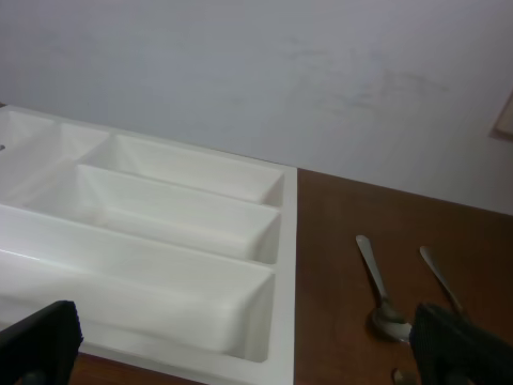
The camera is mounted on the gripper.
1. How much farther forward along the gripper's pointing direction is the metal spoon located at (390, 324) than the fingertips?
17.0 centimetres more.
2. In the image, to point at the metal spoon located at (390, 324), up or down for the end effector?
Move the hand down.
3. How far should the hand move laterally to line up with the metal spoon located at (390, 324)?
It comes to 13.8 centimetres right.
